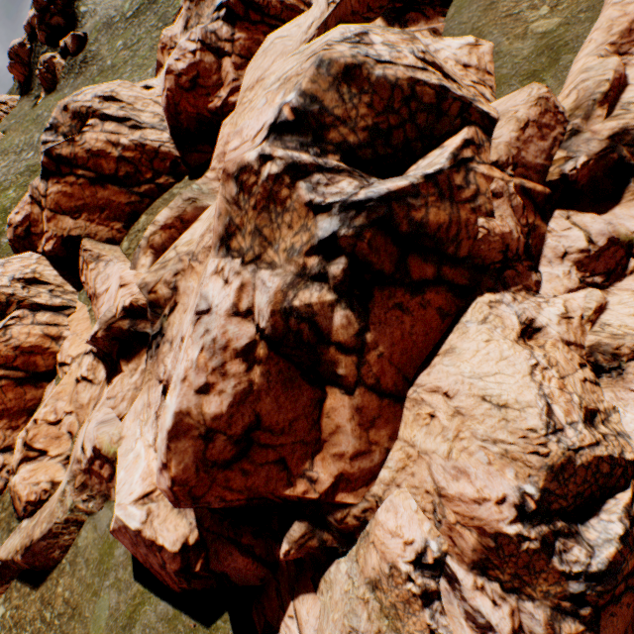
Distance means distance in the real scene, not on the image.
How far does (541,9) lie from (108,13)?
66748 mm

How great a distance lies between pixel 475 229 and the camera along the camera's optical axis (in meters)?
8.34

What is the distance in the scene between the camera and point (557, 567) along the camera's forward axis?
5570 millimetres

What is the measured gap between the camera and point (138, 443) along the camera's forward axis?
13.4m

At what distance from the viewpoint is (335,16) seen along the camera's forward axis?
1702 cm

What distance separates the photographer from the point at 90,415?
17406 millimetres

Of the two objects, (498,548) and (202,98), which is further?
(202,98)

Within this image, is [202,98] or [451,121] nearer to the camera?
[451,121]

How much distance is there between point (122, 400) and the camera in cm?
1596

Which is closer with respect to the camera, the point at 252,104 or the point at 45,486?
the point at 252,104

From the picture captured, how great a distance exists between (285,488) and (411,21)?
71.3 ft

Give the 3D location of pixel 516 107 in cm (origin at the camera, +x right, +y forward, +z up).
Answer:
(594, 944, 624)

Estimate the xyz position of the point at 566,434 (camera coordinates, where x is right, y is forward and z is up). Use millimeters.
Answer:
(4719, 6004, -2223)

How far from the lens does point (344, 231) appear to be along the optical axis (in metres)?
7.71

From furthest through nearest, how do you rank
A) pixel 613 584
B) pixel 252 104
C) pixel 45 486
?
pixel 45 486 → pixel 252 104 → pixel 613 584

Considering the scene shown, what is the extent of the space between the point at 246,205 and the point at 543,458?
8967mm

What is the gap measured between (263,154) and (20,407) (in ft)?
78.9

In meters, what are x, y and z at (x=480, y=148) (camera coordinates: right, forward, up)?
(4.62, 8.93, 4.76)

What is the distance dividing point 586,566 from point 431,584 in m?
2.86

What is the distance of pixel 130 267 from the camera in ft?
61.2

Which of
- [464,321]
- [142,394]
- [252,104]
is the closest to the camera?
[464,321]

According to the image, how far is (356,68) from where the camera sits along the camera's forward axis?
29.0 ft

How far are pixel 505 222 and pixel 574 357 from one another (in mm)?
3815
